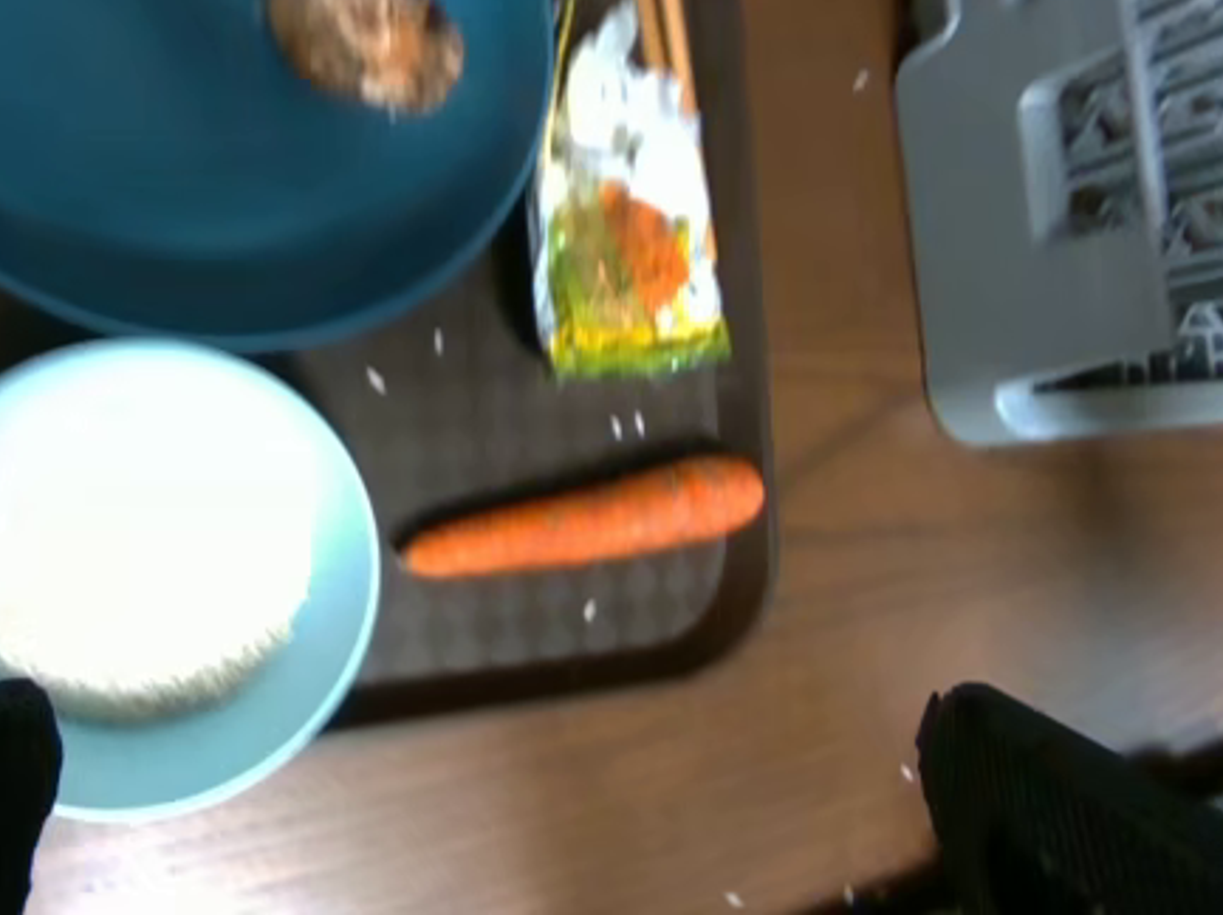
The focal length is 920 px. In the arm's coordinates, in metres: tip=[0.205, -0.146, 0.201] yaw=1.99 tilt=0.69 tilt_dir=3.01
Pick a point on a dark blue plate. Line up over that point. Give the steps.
Dark blue plate: pixel (74, 108)
Going straight down, the gripper lands at: (236, 593)
Error right in the picture ~ -0.052 m
Error up in the picture ~ 0.143 m
Picture right, in the arm's axes = (cos(yaw), sin(yaw)) = (cos(1.99), sin(1.99)) = (-0.407, 0.913)
Picture up, in the arm's axes = (-sin(yaw), cos(yaw)) = (-0.913, -0.407)
Move = error right * picture right + error up * picture up = -0.052 * (-0.407, 0.913) + 0.143 * (-0.913, -0.407) = (-0.109, -0.106) m
New position = tip + move = (0.205, -0.146) + (-0.109, -0.106) = (0.096, -0.252) m
Distance to move = sqrt((-0.109)**2 + (-0.106)**2) = 0.152 m
Lined up before moving (within 0.02 m)? 0.152 >= 0.02, so no
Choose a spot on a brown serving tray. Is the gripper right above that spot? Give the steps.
Brown serving tray: pixel (475, 433)
Going straight down, the gripper lands at: (236, 593)
Error right in the picture ~ 0.079 m
Error up in the picture ~ 0.052 m
Picture right, in the arm's axes = (cos(yaw), sin(yaw)) = (cos(1.99), sin(1.99)) = (-0.407, 0.913)
Picture up, in the arm's axes = (-sin(yaw), cos(yaw)) = (-0.913, -0.407)
Move = error right * picture right + error up * picture up = 0.079 * (-0.407, 0.913) + 0.052 * (-0.913, -0.407) = (-0.080, 0.051) m
New position = tip + move = (0.205, -0.146) + (-0.080, 0.051) = (0.125, -0.095) m
Distance to move = sqrt((-0.080)**2 + 0.051**2) = 0.095 m
Lined up (within 0.02 m)? 0.095 >= 0.02, so no
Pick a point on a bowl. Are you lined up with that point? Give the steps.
Bowl: pixel (148, 769)
Going straight down, the gripper lands at: (236, 593)
Error right in the picture ~ -0.023 m
Error up in the picture ~ -0.044 m
Picture right, in the arm's axes = (cos(yaw), sin(yaw)) = (cos(1.99), sin(1.99)) = (-0.407, 0.913)
Picture up, in the arm's axes = (-sin(yaw), cos(yaw)) = (-0.913, -0.407)
Move = error right * picture right + error up * picture up = -0.023 * (-0.407, 0.913) + (-0.044) * (-0.913, -0.407) = (0.050, -0.003) m
New position = tip + move = (0.205, -0.146) + (0.050, -0.003) = (0.255, -0.149) m
Distance to move = sqrt(0.050**2 + (-0.003)**2) = 0.050 m
Lined up (within 0.02 m)? 0.050 >= 0.02, so no
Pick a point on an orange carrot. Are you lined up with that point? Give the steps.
Orange carrot: pixel (670, 506)
Going straight down, the gripper lands at: (236, 593)
Error right in the picture ~ 0.142 m
Error up in the picture ~ 0.028 m
Picture right, in the arm's axes = (cos(yaw), sin(yaw)) = (cos(1.99), sin(1.99)) = (-0.407, 0.913)
Picture up, in the arm's axes = (-sin(yaw), cos(yaw)) = (-0.913, -0.407)
Move = error right * picture right + error up * picture up = 0.142 * (-0.407, 0.913) + 0.028 * (-0.913, -0.407) = (-0.083, 0.118) m
New position = tip + move = (0.205, -0.146) + (-0.083, 0.118) = (0.122, -0.028) m
Distance to move = sqrt((-0.083)**2 + 0.118**2) = 0.144 m
Lined up (within 0.02 m)? 0.144 >= 0.02, so no
